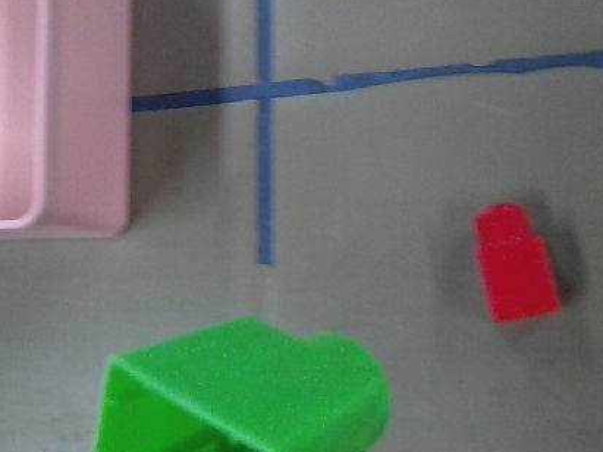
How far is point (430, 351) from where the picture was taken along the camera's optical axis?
0.37m

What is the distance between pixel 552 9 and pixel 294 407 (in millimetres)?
326

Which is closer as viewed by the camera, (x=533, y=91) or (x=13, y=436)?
(x=533, y=91)

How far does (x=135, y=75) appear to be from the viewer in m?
0.43

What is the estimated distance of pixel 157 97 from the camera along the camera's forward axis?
0.42m

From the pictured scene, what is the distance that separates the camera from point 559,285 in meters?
0.35

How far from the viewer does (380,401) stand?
0.13 meters

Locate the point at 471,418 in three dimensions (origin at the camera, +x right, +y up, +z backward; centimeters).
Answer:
(9.0, -10.2, -35.6)

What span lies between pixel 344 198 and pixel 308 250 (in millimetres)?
35

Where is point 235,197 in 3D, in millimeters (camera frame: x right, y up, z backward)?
(-40, 17, -405)

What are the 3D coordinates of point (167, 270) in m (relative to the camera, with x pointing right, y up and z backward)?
(-0.082, -0.027, -0.410)

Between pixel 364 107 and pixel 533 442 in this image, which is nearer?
pixel 533 442

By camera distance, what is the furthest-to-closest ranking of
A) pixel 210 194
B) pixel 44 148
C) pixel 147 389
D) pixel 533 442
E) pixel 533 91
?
pixel 210 194
pixel 533 91
pixel 533 442
pixel 44 148
pixel 147 389

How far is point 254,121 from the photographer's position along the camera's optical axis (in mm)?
408

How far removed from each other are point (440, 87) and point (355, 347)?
0.27 metres

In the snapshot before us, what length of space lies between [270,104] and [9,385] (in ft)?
0.81

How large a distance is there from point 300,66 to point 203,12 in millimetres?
74

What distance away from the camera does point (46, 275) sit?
0.43 m

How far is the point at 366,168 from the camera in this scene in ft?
1.27

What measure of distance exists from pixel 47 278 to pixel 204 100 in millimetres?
153

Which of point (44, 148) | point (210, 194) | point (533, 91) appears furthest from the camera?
point (210, 194)

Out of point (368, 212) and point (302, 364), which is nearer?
point (302, 364)

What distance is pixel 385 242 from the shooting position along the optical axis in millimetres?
380
